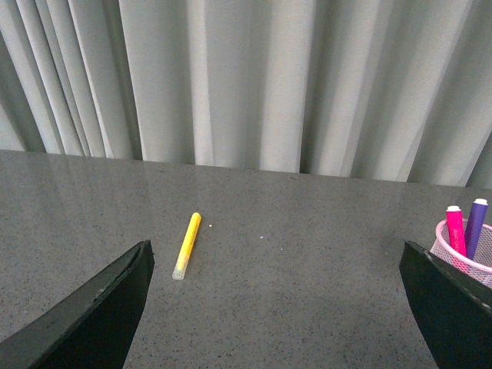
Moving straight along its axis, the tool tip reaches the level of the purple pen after 0.230 m.
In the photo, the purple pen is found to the right of the gripper.
